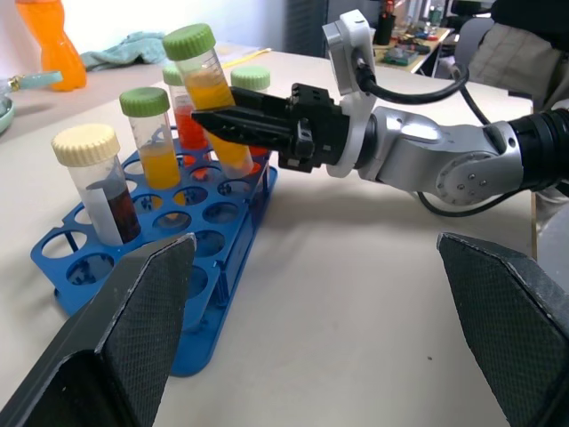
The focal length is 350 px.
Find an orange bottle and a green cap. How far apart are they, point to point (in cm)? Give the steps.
Orange bottle: at (42, 15), depth ≈ 54.1 cm
Green cap: at (188, 42), depth ≈ 20.5 cm
Gap across the image ≈ 38.4 cm
Depth gap = 54.1 − 20.5 = 33.6 cm
Straight-line distance = √(gap across the image² + depth gap²) = √(38.4² + 33.6²) = 51.0 cm
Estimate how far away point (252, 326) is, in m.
0.23
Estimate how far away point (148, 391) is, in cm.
6.9
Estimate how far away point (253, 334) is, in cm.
22.8
